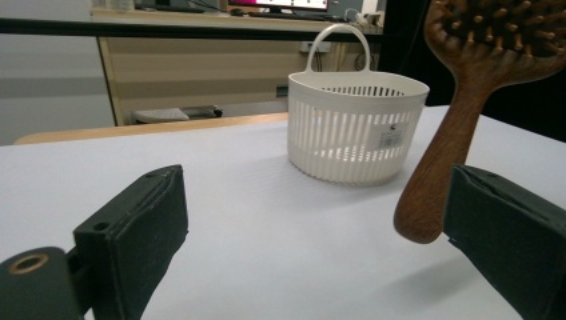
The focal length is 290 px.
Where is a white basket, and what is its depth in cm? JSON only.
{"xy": [354, 110], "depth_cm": 27.5}
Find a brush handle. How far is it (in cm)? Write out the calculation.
Pixel: (419, 211)
Edges: (412, 239), (468, 82)
Size in the image = √((468 − 412)² + (239 − 82)²) = 167 px
Real size ≈ 10.2 cm
Distance from the camera = focal length × real size ÷ size in the image = 290 × 10.2 ÷ 167 = 17.7 cm
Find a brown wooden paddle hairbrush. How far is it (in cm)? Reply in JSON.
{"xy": [495, 40], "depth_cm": 16.7}
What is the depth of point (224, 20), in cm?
129.2
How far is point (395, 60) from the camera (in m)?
1.391
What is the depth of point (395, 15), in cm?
133.0
